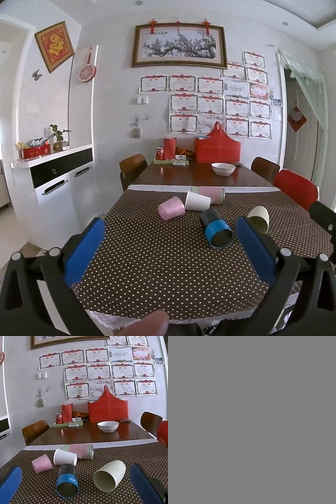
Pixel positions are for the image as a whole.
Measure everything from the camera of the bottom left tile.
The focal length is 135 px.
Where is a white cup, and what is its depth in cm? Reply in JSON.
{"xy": [64, 457], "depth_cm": 55.8}
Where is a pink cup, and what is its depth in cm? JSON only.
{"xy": [42, 463], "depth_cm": 52.2}
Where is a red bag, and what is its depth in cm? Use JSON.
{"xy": [108, 411], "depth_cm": 133.8}
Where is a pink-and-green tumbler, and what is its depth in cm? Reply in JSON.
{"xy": [78, 451], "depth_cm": 60.3}
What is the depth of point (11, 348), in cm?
147.7
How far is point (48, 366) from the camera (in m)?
1.50
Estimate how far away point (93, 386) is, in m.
1.50
